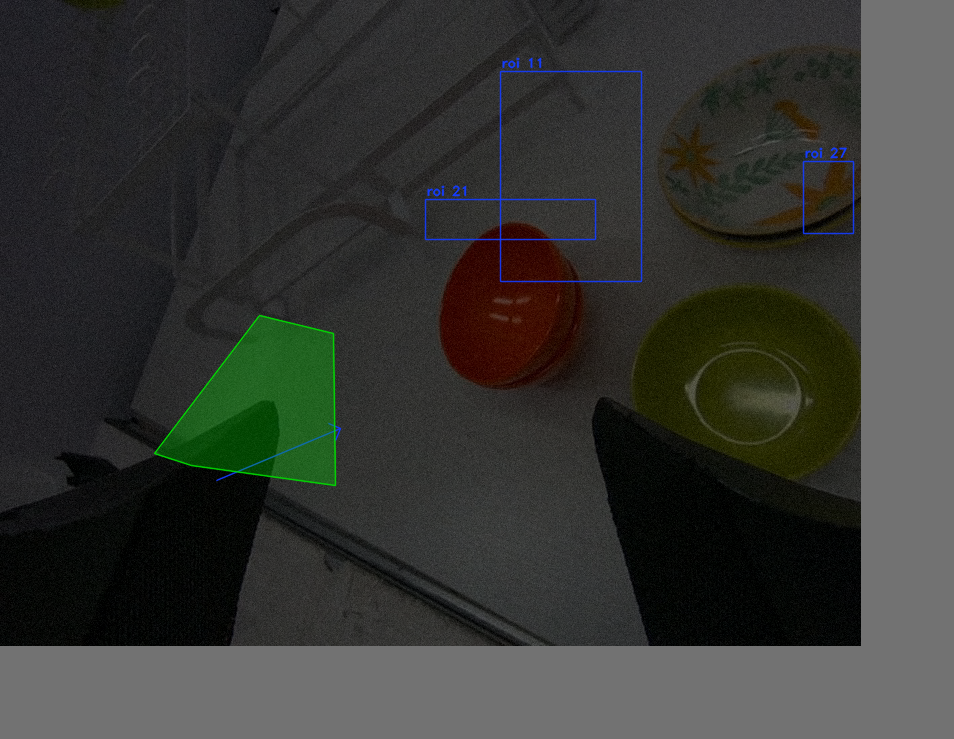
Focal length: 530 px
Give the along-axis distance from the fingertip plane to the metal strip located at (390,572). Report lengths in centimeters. Approximately 4.3 cm
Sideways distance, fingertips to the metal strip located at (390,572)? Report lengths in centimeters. 4.0 cm left
